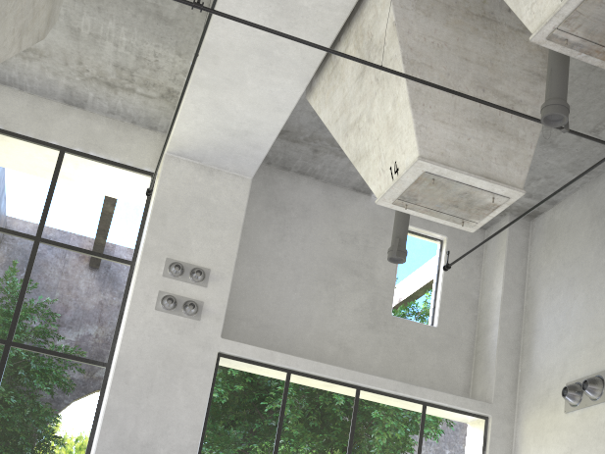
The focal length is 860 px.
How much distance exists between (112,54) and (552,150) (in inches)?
261

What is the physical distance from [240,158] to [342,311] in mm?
3105

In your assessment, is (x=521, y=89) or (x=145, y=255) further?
(x=145, y=255)

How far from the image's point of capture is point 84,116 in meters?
14.2

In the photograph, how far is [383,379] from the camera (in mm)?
13266

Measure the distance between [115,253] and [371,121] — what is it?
25.6m

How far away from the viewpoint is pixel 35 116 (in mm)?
13995

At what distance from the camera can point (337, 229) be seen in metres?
14.9

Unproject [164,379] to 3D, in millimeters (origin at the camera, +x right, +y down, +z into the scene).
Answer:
(-1985, 2194, 12233)

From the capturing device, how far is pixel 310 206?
14.9 m

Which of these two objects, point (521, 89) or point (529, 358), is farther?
point (529, 358)

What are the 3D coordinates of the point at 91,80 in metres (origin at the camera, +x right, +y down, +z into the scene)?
(-3.20, -2.20, 13.49)

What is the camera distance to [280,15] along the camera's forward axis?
1018cm

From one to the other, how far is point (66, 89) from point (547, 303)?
329 inches

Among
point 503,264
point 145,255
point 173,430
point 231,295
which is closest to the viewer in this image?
point 173,430

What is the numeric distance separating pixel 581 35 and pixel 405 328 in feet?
27.7

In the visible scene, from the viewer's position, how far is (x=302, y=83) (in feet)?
37.1

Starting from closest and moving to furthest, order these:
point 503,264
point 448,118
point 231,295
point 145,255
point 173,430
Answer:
1. point 448,118
2. point 173,430
3. point 145,255
4. point 231,295
5. point 503,264

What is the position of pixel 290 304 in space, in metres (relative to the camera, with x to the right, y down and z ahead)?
(-0.19, 1.28, 14.13)

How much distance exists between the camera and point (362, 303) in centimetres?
1453

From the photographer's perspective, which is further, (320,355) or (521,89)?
(320,355)

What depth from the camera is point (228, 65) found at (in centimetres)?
1122

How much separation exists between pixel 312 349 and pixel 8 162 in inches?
675
